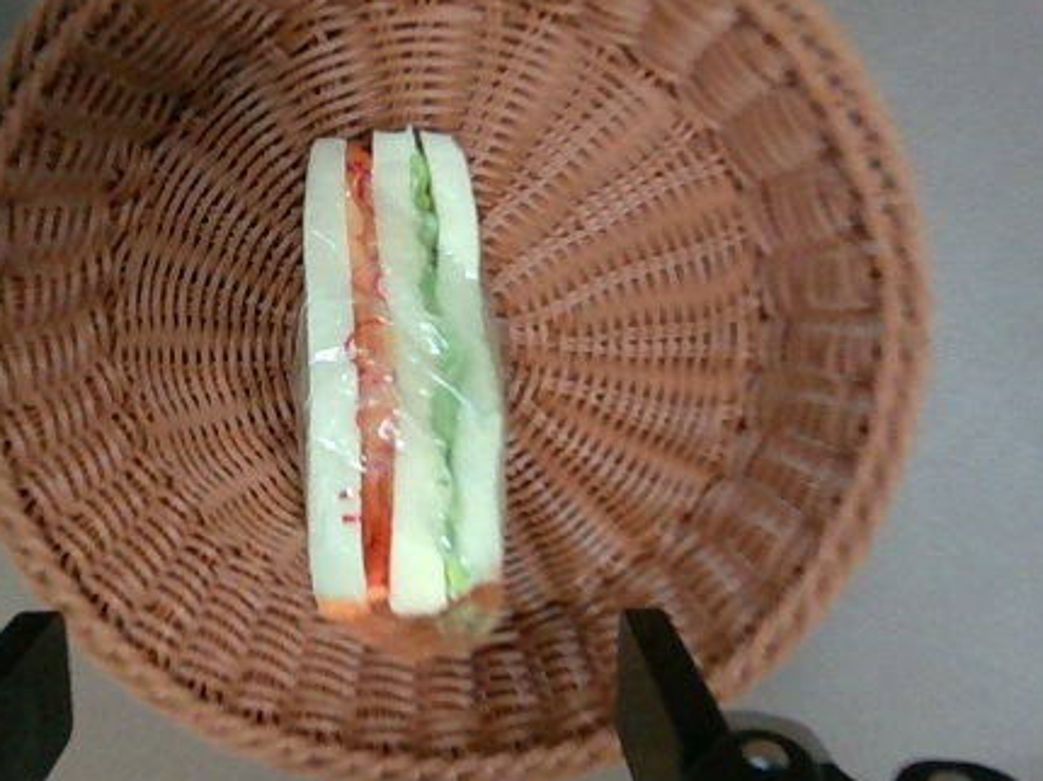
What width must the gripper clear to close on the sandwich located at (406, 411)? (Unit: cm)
~5.0 cm
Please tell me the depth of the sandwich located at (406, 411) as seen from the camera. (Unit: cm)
~23.2 cm
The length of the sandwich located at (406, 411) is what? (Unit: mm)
~148 mm
